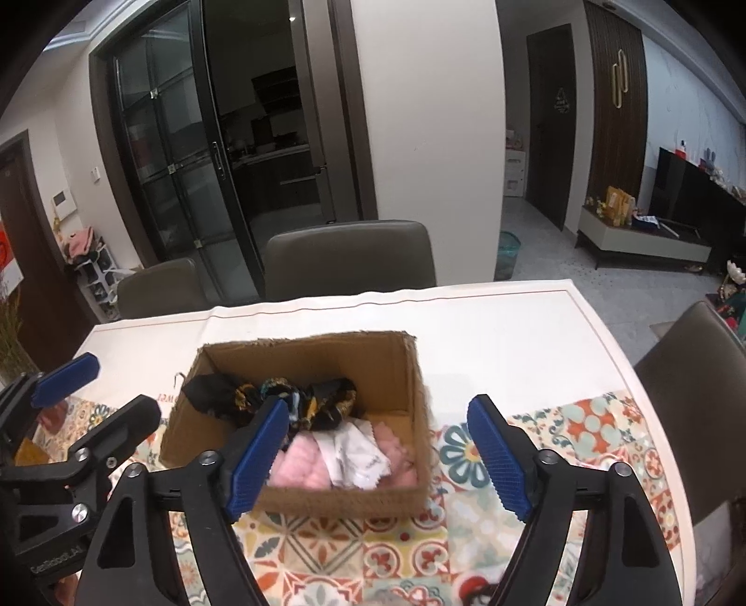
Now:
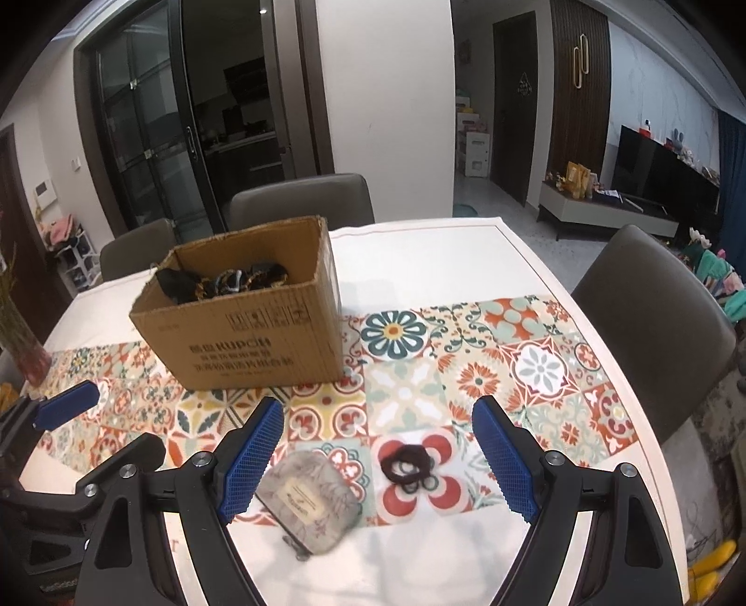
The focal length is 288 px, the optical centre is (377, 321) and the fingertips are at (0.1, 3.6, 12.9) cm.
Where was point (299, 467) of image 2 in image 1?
out of view
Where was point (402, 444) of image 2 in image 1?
[484, 581]
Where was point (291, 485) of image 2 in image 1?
out of view
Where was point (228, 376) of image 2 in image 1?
[285, 499]
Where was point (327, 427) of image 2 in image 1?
[406, 565]
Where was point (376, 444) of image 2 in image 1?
[457, 581]
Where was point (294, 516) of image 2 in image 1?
out of view
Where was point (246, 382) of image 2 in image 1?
[308, 510]
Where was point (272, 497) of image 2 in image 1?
out of view
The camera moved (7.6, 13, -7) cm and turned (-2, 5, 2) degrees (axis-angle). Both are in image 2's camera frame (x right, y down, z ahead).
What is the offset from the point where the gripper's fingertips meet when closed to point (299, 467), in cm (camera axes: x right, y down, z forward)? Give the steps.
Same point in image 1: out of view, so can't triangulate
Estimated depth ≈ 24.8 cm
Right of the camera ≈ -7.6 cm
Down from the camera ≈ 14.3 cm
Offset = (right, down, depth) - fingertips = (-7.6, 14.3, 24.8) - (0.1, 3.6, 12.9) = (-7.7, 10.7, 11.9) cm
Would the fingertips close on that exact spot? no
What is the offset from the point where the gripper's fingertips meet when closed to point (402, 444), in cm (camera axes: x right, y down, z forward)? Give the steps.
Same point in image 1: (484, 581)
Lens distortion: too large to triangulate
Estimated depth ≈ 28.1 cm
Right of the camera ≈ 2.6 cm
Down from the camera ≈ 12.9 cm
Offset = (right, down, depth) - fingertips = (2.6, 12.9, 28.1) - (0.1, 3.6, 12.9) = (2.5, 9.3, 15.2) cm
Would the fingertips close on that exact spot? no
